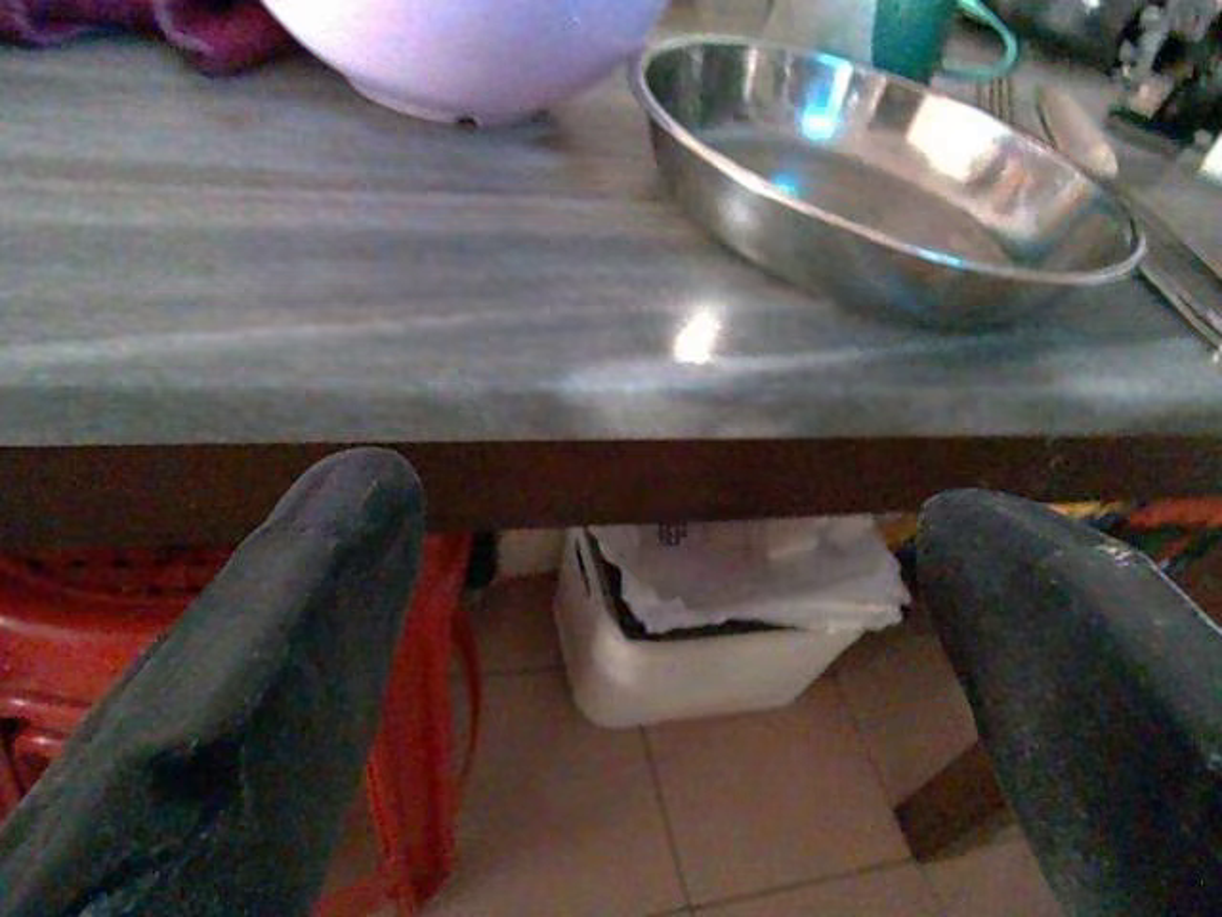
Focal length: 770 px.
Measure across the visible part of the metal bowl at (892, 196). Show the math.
Physical size: about 13.3 cm
Edges: (646, 109), (1119, 278)
Apparent size = sqrt((1119 - 646)^2 + (278 - 109)^2) = 502 px
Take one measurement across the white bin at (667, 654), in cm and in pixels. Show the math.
Physical size: about 30.1 cm
Edges: (557, 615), (793, 699)
Apparent size = sqrt((793 - 557)^2 + (699 - 615)^2) = 251 px
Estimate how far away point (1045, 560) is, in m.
0.076
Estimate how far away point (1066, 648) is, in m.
0.071
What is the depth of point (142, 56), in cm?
23.5
